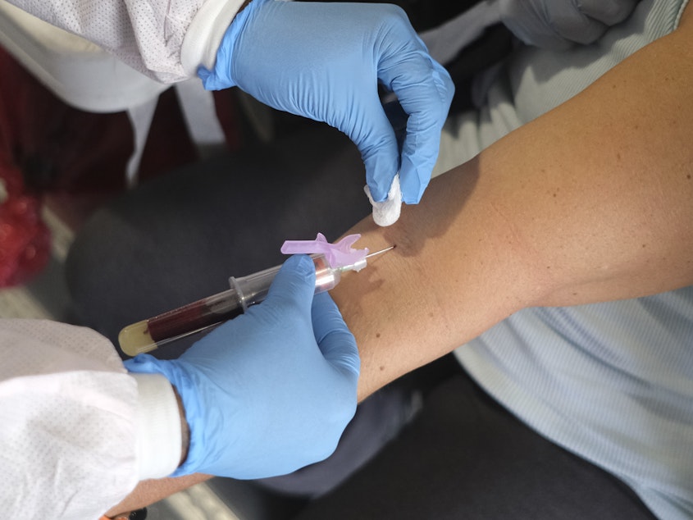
Checking: how far is the syringe at (x=221, y=307) from the white gauze pad at (x=387, y=205) (cm)?
11.0 cm

Does the white gauze pad at (x=387, y=205) sit beyond the 30 cm mark from the camera? True or false?
true

please estimate depth for the syringe at (x=221, y=307)
I need it in cm.
50.7 cm

Is the blue nitrile glove at (x=266, y=383) less than 90 cm from the camera? True or false?
true

I'm wondering how far the point at (x=631, y=12) is from the blue nitrile glove at (x=266, y=383). I need it in cm.
31.4 cm

Please report the distance between the lens and the point at (x=319, y=78). I need it in cm.
50.2 cm

